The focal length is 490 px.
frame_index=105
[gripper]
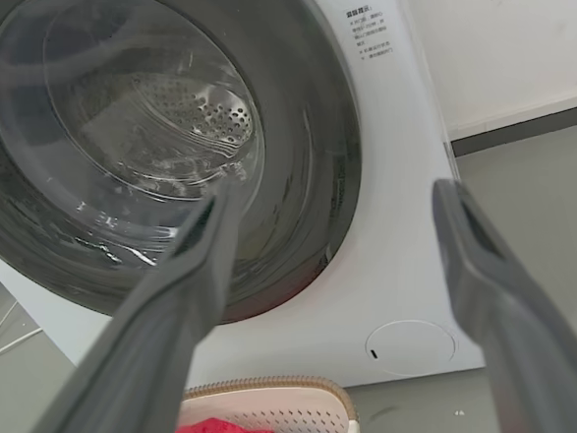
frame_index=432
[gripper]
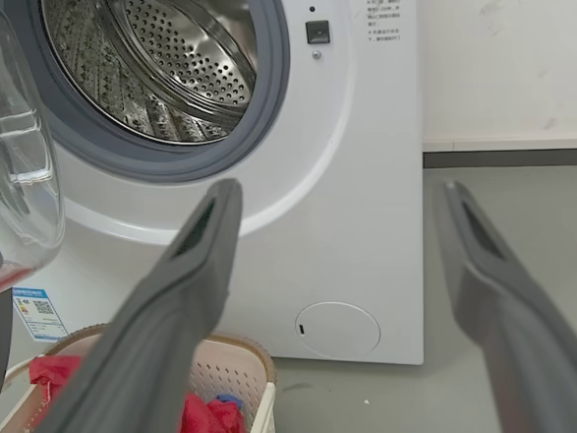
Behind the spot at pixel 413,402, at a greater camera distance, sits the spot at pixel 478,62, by 31.0cm.
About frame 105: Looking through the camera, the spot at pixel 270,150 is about 46.9cm away.
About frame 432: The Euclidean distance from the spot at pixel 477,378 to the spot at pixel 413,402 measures 9.5cm.
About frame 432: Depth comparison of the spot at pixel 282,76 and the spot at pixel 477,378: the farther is the spot at pixel 477,378.
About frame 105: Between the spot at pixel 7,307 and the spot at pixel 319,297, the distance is 115.7cm.
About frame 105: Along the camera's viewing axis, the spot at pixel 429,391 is 68.1cm out.
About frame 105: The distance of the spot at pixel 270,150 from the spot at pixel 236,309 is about 20.1cm.
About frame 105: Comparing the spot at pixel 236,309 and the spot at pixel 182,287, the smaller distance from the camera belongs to the spot at pixel 182,287.
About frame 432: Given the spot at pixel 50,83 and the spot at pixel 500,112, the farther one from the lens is the spot at pixel 500,112.
